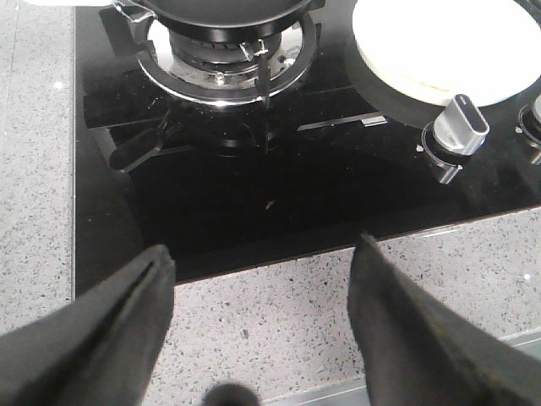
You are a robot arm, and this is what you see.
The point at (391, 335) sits 9.2 cm from the camera.
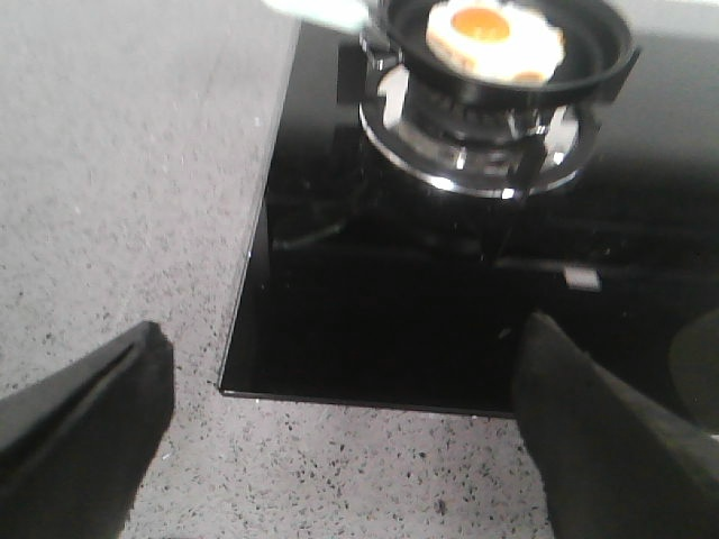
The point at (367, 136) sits 40.2 cm from the camera.
